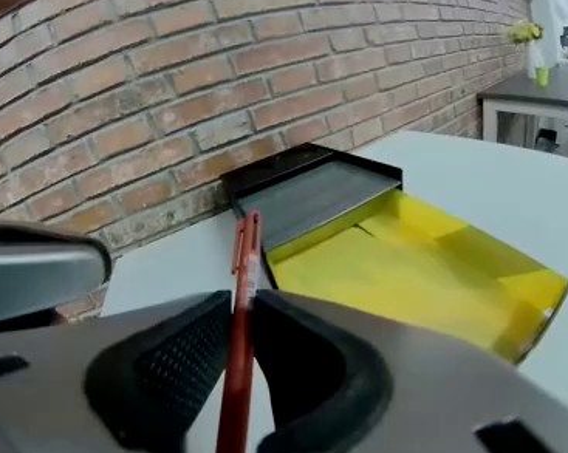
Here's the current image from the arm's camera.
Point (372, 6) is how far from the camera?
About 43.0cm
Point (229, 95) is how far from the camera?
About 38.7cm
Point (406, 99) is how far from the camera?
About 59.5cm
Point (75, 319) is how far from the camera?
About 42.8cm
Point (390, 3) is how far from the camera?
About 44.8cm
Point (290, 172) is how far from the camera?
About 37.5cm
